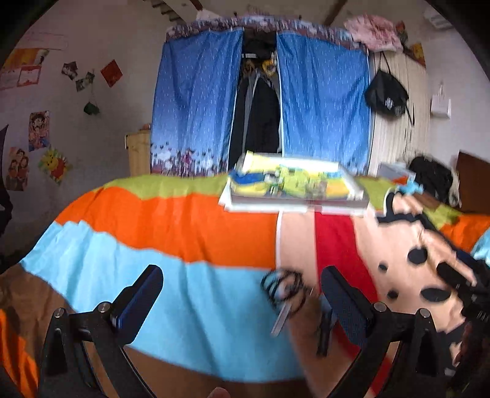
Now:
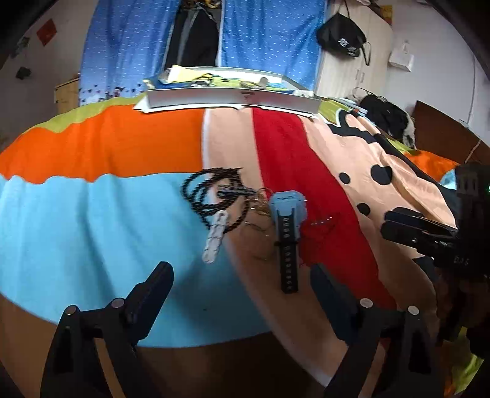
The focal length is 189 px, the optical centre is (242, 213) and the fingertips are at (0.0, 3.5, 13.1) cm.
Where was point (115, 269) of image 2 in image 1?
[212, 333]
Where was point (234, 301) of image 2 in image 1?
[286, 359]
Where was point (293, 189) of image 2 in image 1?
[339, 285]
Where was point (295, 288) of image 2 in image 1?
[325, 355]
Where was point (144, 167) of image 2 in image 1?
[231, 260]
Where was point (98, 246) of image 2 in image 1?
[199, 317]
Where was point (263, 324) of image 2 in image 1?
[300, 373]
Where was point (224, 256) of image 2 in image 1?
[285, 332]
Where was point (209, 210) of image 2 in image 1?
[279, 300]
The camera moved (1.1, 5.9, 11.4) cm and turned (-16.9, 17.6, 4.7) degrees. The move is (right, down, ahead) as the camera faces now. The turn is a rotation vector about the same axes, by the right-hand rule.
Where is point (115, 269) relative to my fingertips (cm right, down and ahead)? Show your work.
Same point in image 1: (212, 333)
Lens distortion: too large to triangulate
Depth ~ 14.7 cm
Right of the camera ~ -12.3 cm
Down from the camera ~ 5.4 cm
Offset = (right, down, depth) - fingertips = (-12.3, 5.4, 14.7) - (0.0, 3.5, 13.1) = (-12.3, 1.9, 1.6) cm
Between the fingers? no
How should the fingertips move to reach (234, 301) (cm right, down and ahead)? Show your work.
Same point in image 1: (286, 359)
Lens distortion: too large to triangulate
Depth ~ 15.3 cm
Right of the camera ~ -0.7 cm
Down from the camera ~ 7.8 cm
Offset = (right, down, depth) - fingertips = (-0.7, 7.8, 15.3) - (0.0, 3.5, 13.1) = (-0.7, 4.3, 2.2) cm
Between the fingers? no
